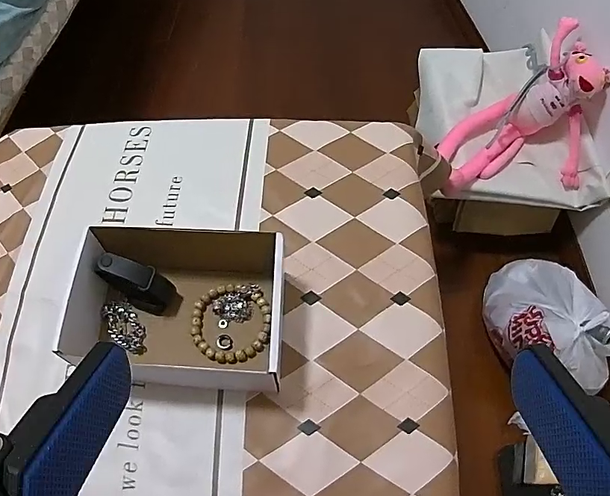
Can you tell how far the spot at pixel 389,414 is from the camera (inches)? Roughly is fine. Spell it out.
Fourteen inches
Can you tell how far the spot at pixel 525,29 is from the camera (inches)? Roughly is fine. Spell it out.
Thirty-eight inches
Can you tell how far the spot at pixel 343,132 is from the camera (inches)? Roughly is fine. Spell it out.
Twenty-one inches
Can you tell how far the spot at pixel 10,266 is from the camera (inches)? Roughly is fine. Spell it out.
Seventeen inches
